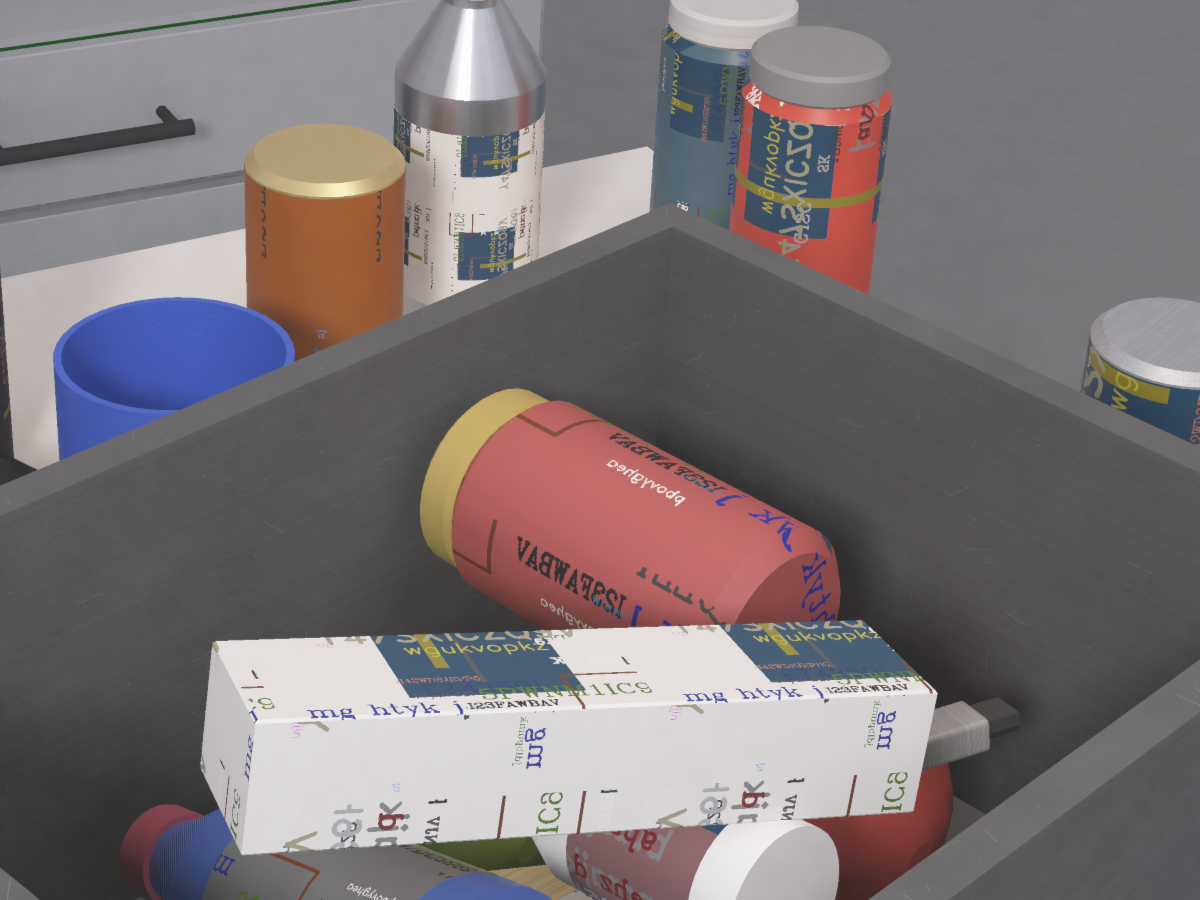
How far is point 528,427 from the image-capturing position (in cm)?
84.7

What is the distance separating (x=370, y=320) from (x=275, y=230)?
0.056 m

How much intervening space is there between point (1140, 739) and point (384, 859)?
204 millimetres

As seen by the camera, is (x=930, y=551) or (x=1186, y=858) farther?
(x=930, y=551)

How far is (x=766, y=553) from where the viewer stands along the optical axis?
0.792 m

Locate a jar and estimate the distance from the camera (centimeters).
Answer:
(611, 527), 81.2 centimeters

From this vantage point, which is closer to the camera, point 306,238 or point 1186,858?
point 1186,858

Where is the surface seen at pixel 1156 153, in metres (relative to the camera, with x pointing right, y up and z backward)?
(0.634, 0.338, -2.989)

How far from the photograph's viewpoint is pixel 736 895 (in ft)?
2.284

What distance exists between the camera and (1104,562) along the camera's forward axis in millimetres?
843

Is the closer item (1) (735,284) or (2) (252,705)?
(2) (252,705)

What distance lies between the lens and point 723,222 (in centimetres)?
123.9

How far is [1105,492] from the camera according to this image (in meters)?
0.833

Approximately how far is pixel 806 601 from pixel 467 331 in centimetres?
14.9

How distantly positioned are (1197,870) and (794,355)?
0.246m

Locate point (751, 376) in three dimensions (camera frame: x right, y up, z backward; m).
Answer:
(0.054, 0.026, -0.927)

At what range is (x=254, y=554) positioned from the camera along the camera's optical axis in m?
0.835

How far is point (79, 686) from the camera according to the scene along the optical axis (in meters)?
0.800
